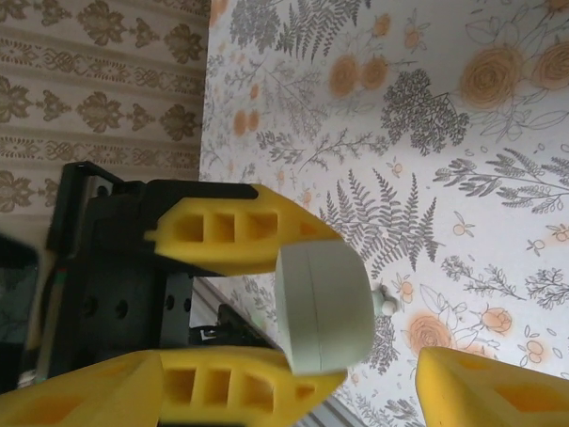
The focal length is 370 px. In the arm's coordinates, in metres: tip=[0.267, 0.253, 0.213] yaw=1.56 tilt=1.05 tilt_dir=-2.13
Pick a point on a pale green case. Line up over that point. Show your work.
Pale green case: at (323, 307)
Going straight down, the gripper lands at: (343, 352)
Gap right in the image ~ -0.004 m
Gap up in the image ~ 0.013 m
Image right, in the arm's axes = (cos(yaw), sin(yaw)) = (cos(1.56), sin(1.56)) = (0.011, 1.000)
Image up, in the arm's axes = (-sin(yaw), cos(yaw)) = (-1.000, 0.011)
Move = gap right * image right + gap up * image up = -0.004 * (0.011, 1.000) + 0.013 * (-1.000, 0.011) = (-0.013, -0.004) m
Target = tip + move = (0.267, 0.253) + (-0.013, -0.004) = (0.254, 0.249) m
Distance to move = sqrt((-0.013)**2 + (-0.004)**2) = 0.014 m
Lined up before the move (within 0.02 m)? 0.014 < 0.02, so yes
